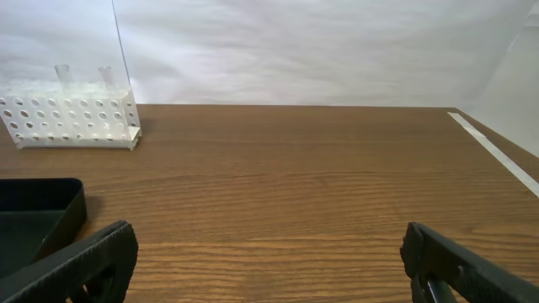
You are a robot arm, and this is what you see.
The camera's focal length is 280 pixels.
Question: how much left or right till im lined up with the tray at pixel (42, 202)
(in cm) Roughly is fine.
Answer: My estimate is 27 cm to the left.

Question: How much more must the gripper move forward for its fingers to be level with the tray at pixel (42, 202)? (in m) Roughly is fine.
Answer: 0.15 m ahead.

